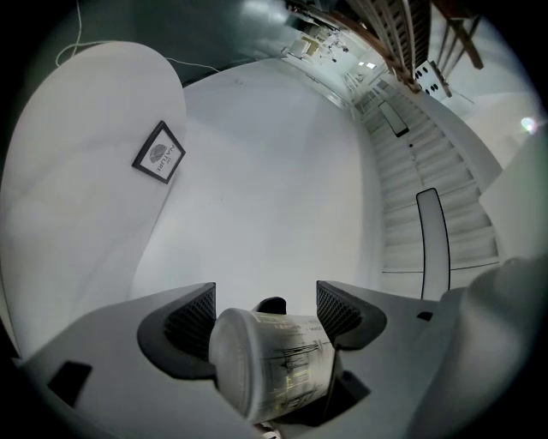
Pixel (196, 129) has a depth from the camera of 15.7 inches.
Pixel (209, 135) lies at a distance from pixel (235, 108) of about 8.3 inches.
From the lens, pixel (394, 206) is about 30.1 inches away.
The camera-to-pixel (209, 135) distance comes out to 16.4 inches.
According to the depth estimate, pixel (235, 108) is 18.7 inches from the camera.
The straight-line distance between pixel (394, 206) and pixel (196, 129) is 50.6 inches.
